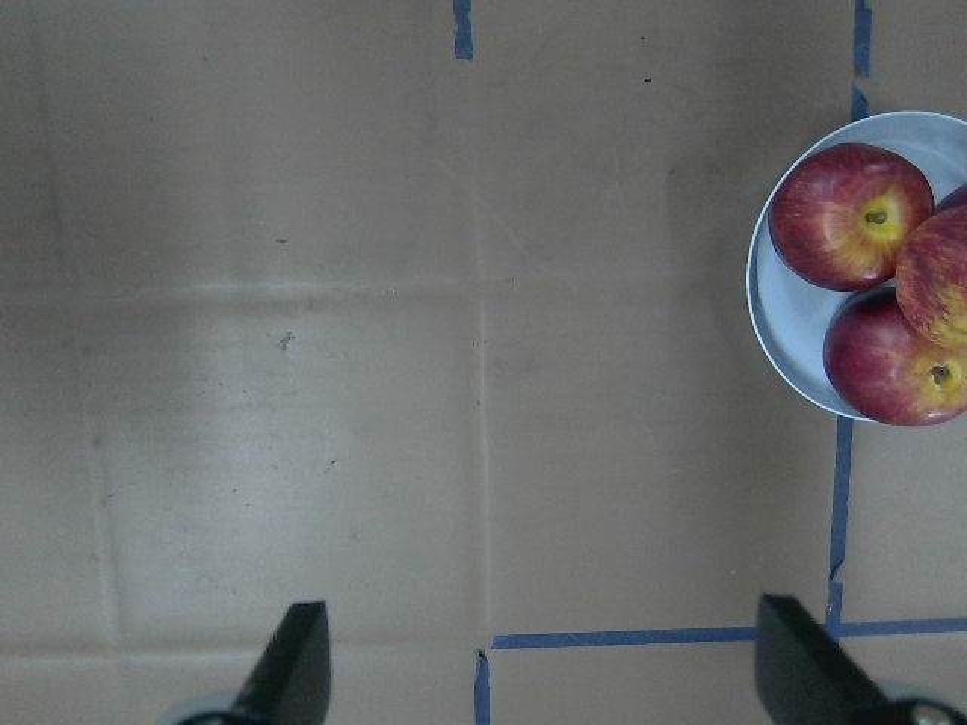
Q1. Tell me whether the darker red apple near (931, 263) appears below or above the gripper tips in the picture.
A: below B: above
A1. B

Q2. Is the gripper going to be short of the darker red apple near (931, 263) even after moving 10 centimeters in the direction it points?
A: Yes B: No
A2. A

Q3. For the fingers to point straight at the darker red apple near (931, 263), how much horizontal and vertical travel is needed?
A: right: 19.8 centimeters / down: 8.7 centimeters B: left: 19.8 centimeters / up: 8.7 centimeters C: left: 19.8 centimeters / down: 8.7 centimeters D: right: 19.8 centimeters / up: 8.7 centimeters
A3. D

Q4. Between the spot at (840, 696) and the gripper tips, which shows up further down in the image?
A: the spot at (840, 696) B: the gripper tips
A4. A

